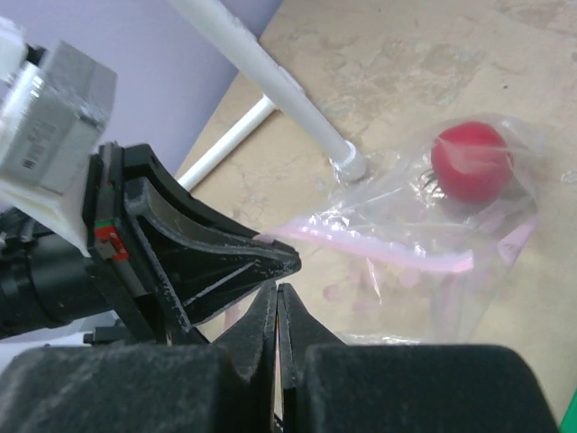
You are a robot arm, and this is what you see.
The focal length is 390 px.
Tell me which of the spot at pixel (179, 131) and the spot at pixel (463, 142) is more distant from the lens. The spot at pixel (179, 131).
what depth is the spot at pixel (524, 53) at
Measure in m. 0.431 m.
The spot at pixel (42, 93) closer than the spot at pixel (246, 106)? Yes or no? Yes.
I'm wondering how far the spot at pixel (463, 142) is from the spot at pixel (228, 115). Measure in m. 0.421 m.
Which is further off, the spot at pixel (228, 115) or the spot at pixel (87, 78)? The spot at pixel (228, 115).
Estimate, in the real 3D scene, the distance from the spot at pixel (42, 93) to the spot at pixel (246, 106). Measure in m. 0.546 m.
